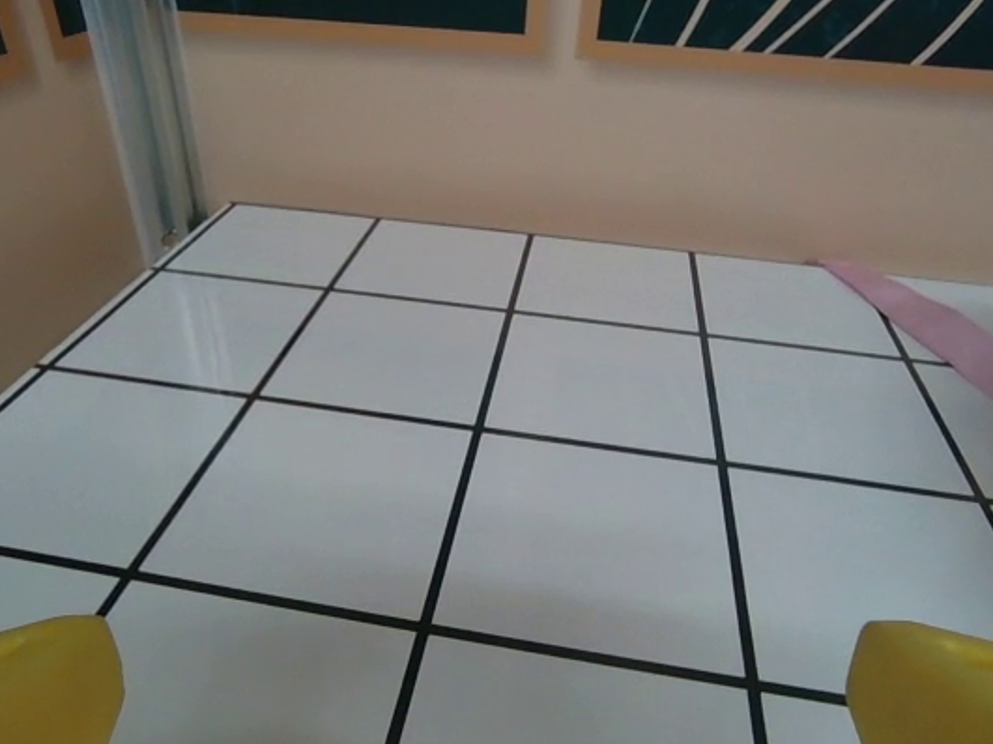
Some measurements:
Q: i need the depth for the pink strap at pixel (932, 322)
A: 0.391 m
Q: Which way is the pink strap at pixel (932, 322) from the gripper, left or right?
A: right
